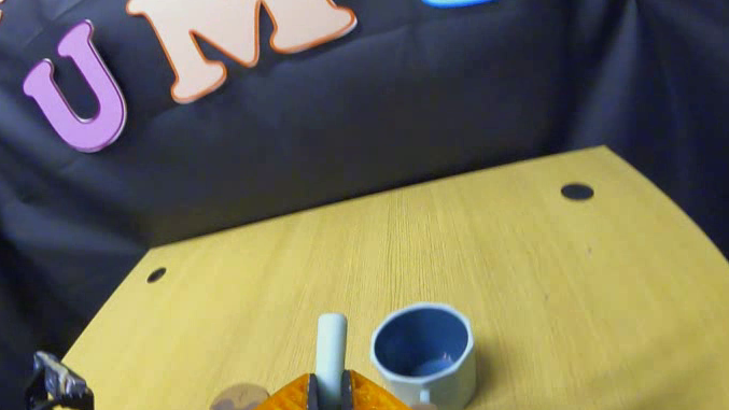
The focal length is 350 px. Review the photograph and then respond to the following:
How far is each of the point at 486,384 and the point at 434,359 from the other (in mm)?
60

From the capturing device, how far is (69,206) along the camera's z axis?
0.580m

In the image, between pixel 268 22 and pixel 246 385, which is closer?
pixel 246 385

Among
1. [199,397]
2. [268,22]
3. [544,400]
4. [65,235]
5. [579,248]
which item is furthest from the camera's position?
[65,235]

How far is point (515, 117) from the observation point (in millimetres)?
603

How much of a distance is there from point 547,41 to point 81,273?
4.074 ft

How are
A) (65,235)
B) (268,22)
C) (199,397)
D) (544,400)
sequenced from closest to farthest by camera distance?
(544,400) → (199,397) → (268,22) → (65,235)

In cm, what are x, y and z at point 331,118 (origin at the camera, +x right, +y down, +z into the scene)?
(-5.8, -18.0, 61.4)

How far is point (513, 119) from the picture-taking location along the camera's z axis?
60.6 centimetres

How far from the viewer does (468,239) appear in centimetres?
48.7

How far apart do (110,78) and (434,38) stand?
0.613 metres

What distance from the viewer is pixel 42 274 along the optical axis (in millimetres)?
620

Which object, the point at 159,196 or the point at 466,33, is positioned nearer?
the point at 466,33

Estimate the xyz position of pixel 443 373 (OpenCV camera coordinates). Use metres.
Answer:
(0.057, 0.129, 0.207)

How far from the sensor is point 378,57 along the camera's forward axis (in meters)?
0.553

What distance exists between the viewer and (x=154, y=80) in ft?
1.747

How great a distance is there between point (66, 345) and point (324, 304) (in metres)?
1.009

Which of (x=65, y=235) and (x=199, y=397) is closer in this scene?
(x=199, y=397)

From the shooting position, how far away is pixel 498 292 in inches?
14.92

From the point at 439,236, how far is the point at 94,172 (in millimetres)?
707

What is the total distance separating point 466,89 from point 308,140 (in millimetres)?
314

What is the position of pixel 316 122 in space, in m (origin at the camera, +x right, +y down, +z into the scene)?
(-0.086, -0.174, 0.617)

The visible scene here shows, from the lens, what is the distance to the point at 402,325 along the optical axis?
27.0cm
